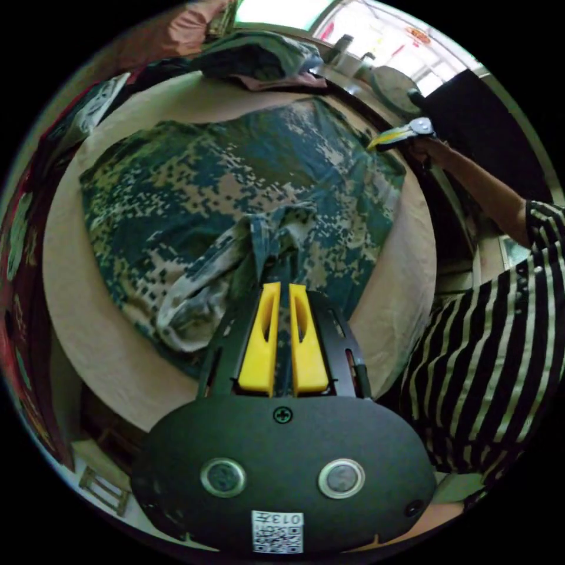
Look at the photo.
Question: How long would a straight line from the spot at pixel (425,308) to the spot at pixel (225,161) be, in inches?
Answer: They're about 23.2in apart.

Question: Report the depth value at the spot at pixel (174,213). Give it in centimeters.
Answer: 19.2cm or so.

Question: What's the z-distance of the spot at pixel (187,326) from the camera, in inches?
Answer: Maybe 7.1in.

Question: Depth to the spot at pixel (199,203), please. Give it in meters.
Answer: Looks like 0.206m.

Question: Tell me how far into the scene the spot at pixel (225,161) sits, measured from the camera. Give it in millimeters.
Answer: Roughly 223mm from the viewpoint.

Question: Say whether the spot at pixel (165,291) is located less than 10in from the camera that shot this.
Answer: yes

